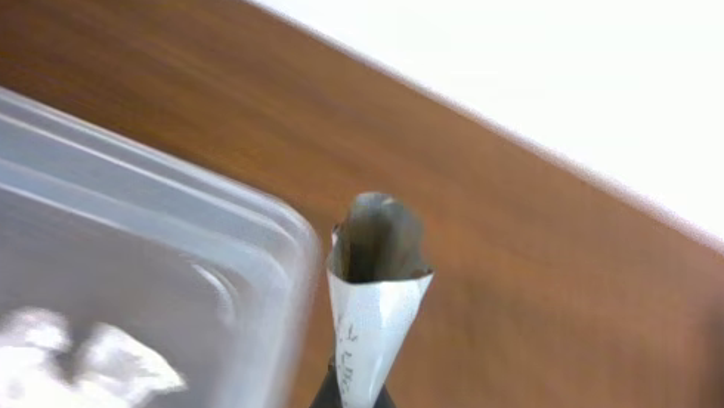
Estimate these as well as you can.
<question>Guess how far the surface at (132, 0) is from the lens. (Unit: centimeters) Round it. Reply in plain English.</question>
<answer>The surface at (132, 0) sits 36 cm from the camera.</answer>
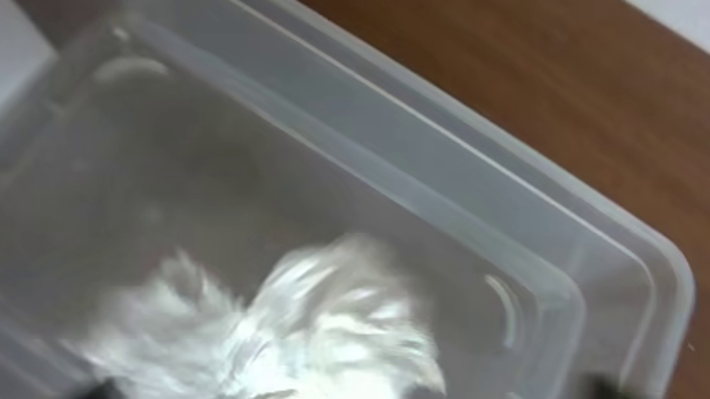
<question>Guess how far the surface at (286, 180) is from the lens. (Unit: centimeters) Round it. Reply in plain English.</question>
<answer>The surface at (286, 180) sits 31 cm from the camera.</answer>
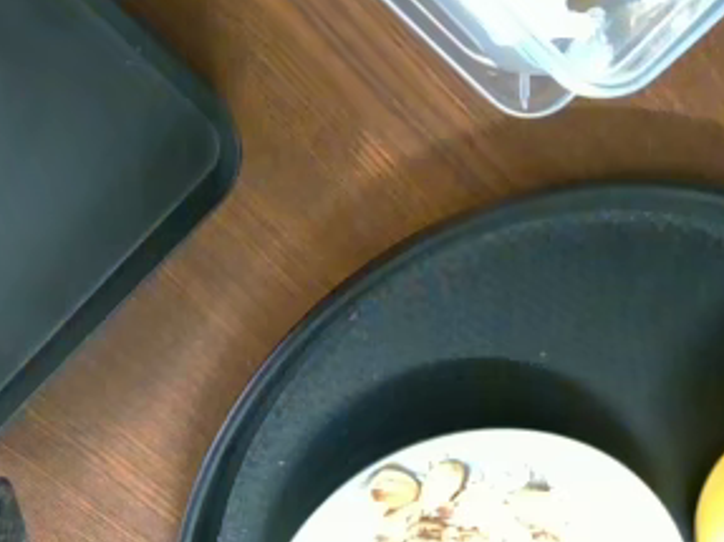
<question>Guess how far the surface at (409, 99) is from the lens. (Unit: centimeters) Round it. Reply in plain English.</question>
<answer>The surface at (409, 99) sits 32 cm from the camera.</answer>
